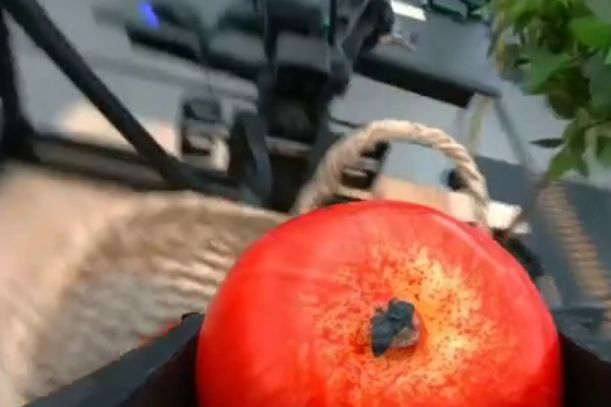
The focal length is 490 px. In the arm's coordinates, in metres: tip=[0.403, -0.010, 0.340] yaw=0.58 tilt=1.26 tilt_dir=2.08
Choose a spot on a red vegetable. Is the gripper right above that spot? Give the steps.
Red vegetable: pixel (377, 364)
Going straight down, the gripper lands at: (382, 332)
Error right in the image ≈ -0.008 m
Error up in the image ≈ -0.023 m
Image right, in the arm's axes = (cos(yaw), sin(yaw)) = (cos(0.58), sin(0.58)) = (0.836, 0.548)
Image up, in the arm's axes = (-sin(yaw), cos(yaw)) = (-0.548, 0.836)
Move = error right × image right + error up × image up = -0.008 × (0.836, 0.548) + (-0.023) × (-0.548, 0.836) = (0.006, -0.024) m
New position = tip + move = (0.403, -0.010) + (0.006, -0.024) = (0.409, -0.034) m
Distance to move = √(0.006² + (-0.024)²) = 0.025 m
Lined up (within 0.02 m)? 0.025 ≥ 0.02, so no
